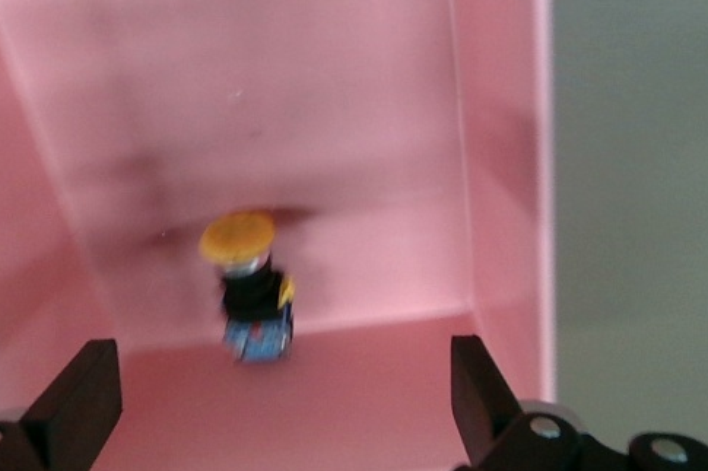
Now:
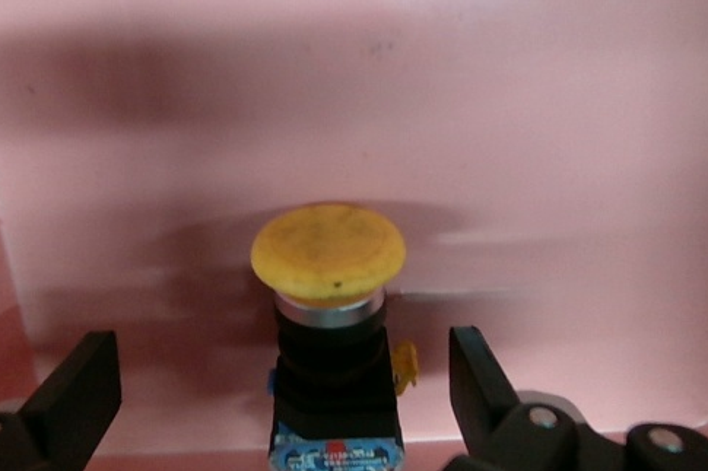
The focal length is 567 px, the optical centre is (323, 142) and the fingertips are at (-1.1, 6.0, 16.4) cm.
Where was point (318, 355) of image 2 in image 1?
[240, 289]
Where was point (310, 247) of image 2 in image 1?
[226, 234]
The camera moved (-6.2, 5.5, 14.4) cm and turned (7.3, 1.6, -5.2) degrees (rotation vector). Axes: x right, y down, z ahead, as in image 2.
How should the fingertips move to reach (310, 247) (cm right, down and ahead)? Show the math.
Same point in image 1: (226, 234)
Lens distortion: small
Without the rotation = (226, 234) rotated by (-7.3, -1.6, 5.2) degrees = (195, 300)
Disparity in x = 195 - 310 = -115 px
Pixels from centre = 195 - 323 = -128 px
Depth = (focal length * move right - pixels from centre * move ahead) / disparity = (567 * (-6.2) - (-128) * 14.4) / (-115) = (-3515.4 - (-1843.2)) / (-115) = -1672.2 / (-115) = 14.5 cm
Right of the camera = (x - centre x) * depth / focal length = (310 - 323) * 14.5 / 567 = -0.3 cm
Down from the camera = (y - centre y) * depth / focal length = (247 - 142) * 14.5 / 567 = 2.7 cm
From the fingertips = (right, down, depth) - fingertips = (-0.3, 2.7, 14.5) - (-1.1, 6.0, 16.4) = (0.8, -3.3, -1.9) cm
Between the fingers? no
